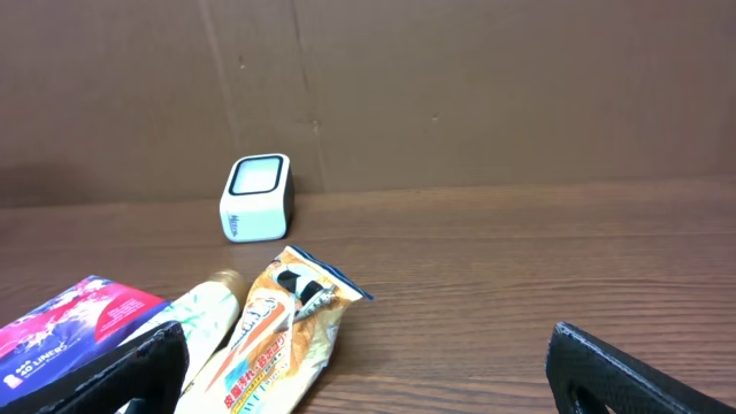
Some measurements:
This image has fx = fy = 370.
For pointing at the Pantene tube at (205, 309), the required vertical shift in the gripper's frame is down.
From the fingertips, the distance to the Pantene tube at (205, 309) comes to 28.8 centimetres.
